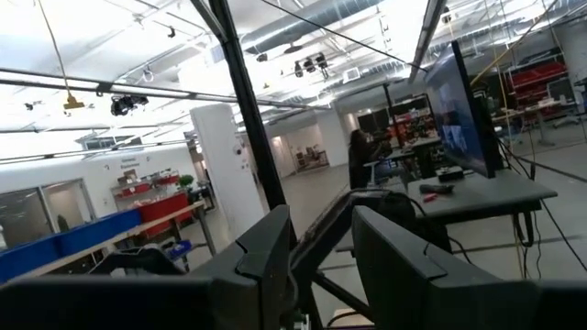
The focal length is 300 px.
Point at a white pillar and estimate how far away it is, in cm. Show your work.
Location: (223, 150)
Endpoints: (209, 174), (248, 163)
Size in pixels = sqrt((248 - 209)^2 + (174 - 163)^2) = 41 px
True size ≈ 65.3 cm
Depth = focal length * true size / size in pixels = 300 * 65.3 / 41 = 477.8 cm
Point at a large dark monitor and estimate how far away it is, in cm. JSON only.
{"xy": [463, 123], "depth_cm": 99.6}
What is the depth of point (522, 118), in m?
5.11
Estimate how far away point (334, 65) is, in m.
5.33
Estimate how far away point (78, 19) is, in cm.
288.5
